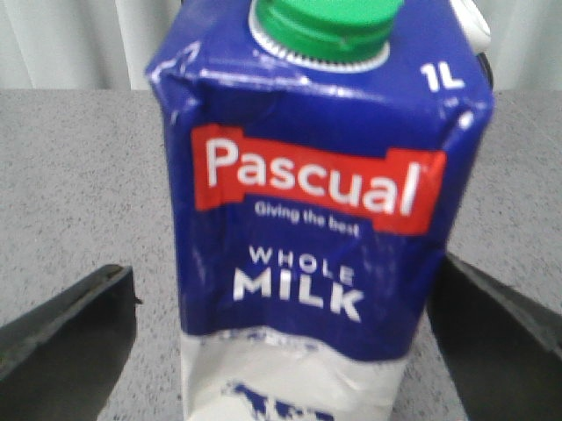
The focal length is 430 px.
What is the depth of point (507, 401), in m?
0.077
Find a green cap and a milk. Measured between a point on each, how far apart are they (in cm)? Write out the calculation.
Green cap: pixel (324, 21), depth ≈ 8.4 cm
Milk: pixel (320, 220), depth ≈ 10.3 cm
Offset in the image plane ≈ 4.0 cm
Depth offset = 10.3 − 8.4 = 1.9 cm
Distance = √(offset in the image plane² + depth offset²) = √(4.0² + 1.9²) = 4.4 cm
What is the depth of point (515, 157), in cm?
43.7
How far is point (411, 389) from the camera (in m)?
0.234
